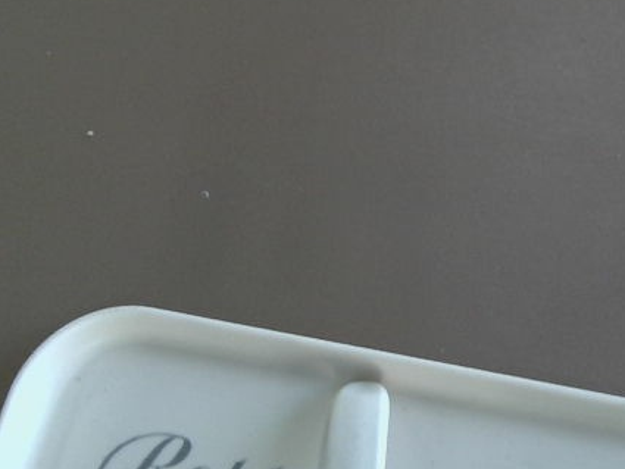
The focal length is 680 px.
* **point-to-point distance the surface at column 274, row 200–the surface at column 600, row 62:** 13 centimeters
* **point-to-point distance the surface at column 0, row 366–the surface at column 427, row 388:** 14 centimeters
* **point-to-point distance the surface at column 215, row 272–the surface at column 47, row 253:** 6 centimeters
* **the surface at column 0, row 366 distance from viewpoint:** 23 centimeters
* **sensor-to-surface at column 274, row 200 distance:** 24 centimeters
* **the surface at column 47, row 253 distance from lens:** 25 centimeters
